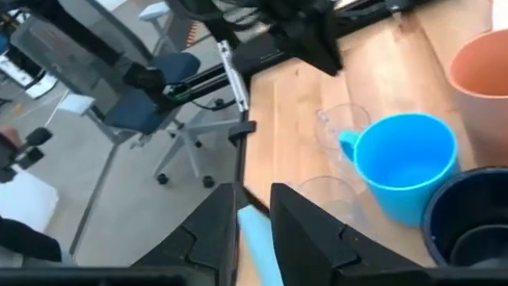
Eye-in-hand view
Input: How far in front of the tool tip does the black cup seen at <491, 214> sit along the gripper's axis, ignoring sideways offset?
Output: Looks like 14.5 cm.
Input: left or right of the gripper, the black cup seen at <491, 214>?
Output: right
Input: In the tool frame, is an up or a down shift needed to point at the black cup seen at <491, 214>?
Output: Shift down.
